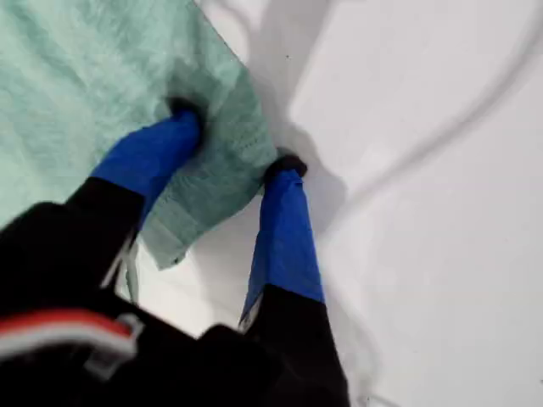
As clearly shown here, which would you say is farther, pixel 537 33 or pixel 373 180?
pixel 373 180

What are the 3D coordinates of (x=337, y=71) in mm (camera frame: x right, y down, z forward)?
(25, -48, 152)

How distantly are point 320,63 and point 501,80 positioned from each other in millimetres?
59

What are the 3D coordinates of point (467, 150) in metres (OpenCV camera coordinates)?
(0.071, -0.019, 0.150)

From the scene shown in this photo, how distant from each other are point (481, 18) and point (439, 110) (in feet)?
0.101

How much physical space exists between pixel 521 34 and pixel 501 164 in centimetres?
4.4

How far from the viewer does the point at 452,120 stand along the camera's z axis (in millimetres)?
146

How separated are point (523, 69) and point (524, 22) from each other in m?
0.014

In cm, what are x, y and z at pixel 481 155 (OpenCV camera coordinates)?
(7.5, -1.7, 14.9)

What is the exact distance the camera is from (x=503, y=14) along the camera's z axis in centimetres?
12.5

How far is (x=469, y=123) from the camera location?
14.5cm

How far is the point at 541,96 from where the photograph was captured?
0.132 m

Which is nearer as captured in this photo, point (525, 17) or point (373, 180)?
point (525, 17)

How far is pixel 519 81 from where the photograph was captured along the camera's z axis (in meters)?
0.133

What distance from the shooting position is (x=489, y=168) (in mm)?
150

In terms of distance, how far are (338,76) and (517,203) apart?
80 mm

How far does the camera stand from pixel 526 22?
0.405 ft

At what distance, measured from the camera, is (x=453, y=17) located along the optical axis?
0.426 feet

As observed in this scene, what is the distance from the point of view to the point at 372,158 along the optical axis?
16.5 centimetres
